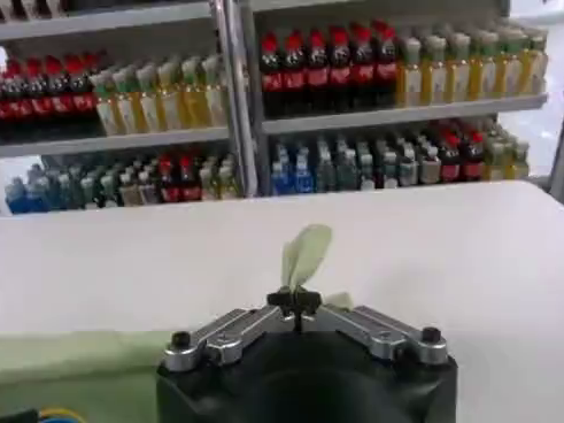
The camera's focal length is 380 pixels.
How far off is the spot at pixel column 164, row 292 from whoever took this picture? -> 1.3 ft
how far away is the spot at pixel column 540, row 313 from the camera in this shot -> 1.1 ft
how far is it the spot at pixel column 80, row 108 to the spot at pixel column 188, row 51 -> 1.5 ft
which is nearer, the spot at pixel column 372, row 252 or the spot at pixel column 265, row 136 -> The spot at pixel column 372, row 252
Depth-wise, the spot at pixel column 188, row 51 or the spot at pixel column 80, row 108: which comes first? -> The spot at pixel column 80, row 108
